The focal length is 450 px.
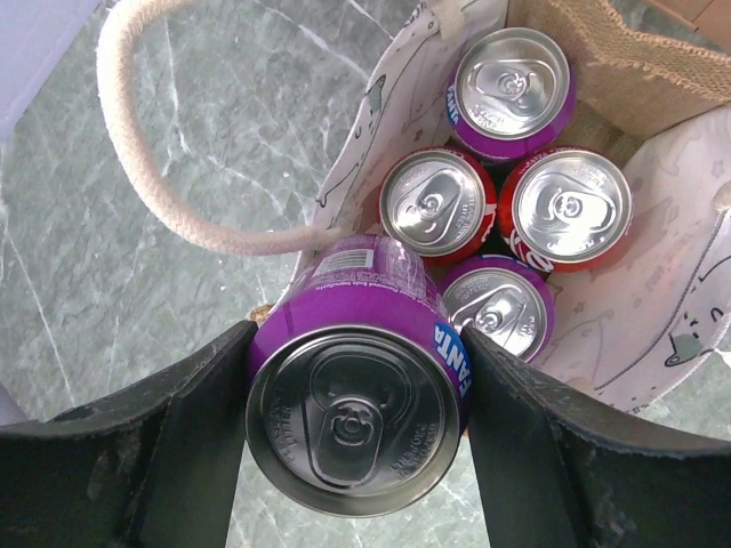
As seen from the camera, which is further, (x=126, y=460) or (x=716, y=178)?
(x=716, y=178)

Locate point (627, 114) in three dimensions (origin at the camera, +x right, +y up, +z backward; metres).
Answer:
(0.150, 0.092, -0.251)

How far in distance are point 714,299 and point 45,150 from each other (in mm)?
529

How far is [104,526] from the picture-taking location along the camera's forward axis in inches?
2.56

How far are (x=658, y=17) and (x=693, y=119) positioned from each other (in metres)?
0.127

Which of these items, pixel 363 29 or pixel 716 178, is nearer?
pixel 716 178

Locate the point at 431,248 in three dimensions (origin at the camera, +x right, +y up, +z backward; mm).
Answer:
(34, 15, -230)

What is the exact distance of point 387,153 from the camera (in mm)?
244

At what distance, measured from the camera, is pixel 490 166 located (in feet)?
0.807

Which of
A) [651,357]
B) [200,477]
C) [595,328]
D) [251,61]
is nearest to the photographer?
[200,477]

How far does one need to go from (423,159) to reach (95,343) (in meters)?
0.370

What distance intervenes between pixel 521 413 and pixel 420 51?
0.175 m

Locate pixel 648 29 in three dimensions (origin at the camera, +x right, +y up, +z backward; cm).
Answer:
(19.2, 16.8, -29.9)

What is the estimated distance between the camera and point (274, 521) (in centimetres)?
39.2

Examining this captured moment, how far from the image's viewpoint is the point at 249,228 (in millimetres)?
380

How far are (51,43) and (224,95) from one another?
179 mm

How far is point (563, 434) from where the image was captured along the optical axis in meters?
0.073

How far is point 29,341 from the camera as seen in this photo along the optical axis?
1.462 ft

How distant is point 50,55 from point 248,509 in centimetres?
45.5

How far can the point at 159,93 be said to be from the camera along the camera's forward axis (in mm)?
392

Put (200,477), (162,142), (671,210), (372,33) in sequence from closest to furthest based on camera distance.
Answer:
(200,477)
(671,210)
(372,33)
(162,142)

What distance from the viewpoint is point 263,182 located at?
37.4cm
